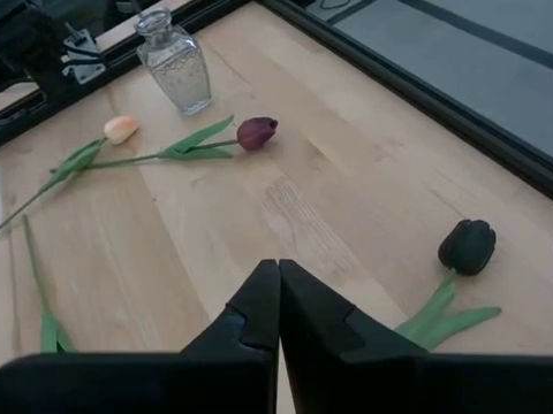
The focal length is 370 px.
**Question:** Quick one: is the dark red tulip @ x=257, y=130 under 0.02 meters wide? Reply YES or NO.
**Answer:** NO

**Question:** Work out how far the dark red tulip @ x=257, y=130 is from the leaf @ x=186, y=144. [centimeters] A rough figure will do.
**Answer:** 9 centimeters

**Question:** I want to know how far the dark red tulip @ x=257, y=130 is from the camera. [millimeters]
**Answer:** 415 millimeters

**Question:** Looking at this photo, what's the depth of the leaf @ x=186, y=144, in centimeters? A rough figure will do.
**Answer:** 45 centimeters

